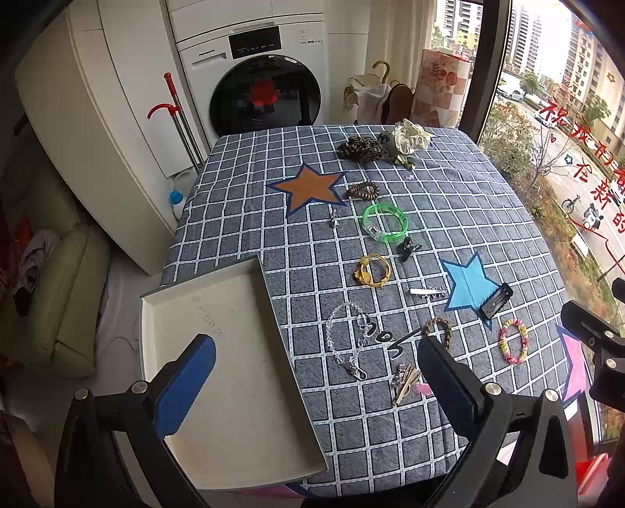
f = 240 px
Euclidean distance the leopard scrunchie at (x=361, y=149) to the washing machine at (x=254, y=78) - 67.3 cm
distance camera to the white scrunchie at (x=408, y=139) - 44.2 cm
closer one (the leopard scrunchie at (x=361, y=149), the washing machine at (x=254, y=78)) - the leopard scrunchie
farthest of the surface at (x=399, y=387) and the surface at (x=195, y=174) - the surface at (x=195, y=174)
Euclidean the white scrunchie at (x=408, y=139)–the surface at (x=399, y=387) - 47.4 cm
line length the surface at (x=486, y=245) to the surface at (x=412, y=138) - 26.9 cm
